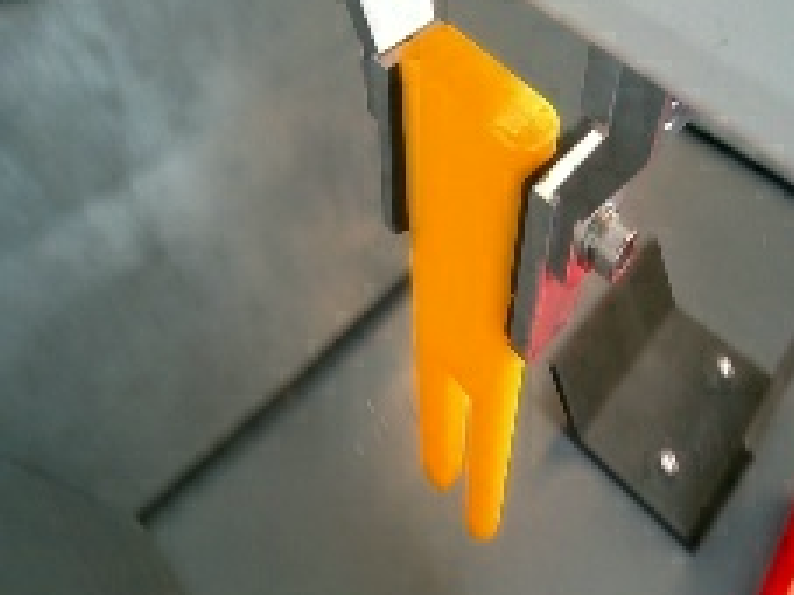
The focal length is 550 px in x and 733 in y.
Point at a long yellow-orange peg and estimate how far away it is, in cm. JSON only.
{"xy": [473, 131], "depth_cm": 11.5}
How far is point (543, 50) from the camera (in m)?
0.468
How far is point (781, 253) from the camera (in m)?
0.422
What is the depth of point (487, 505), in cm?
21.2
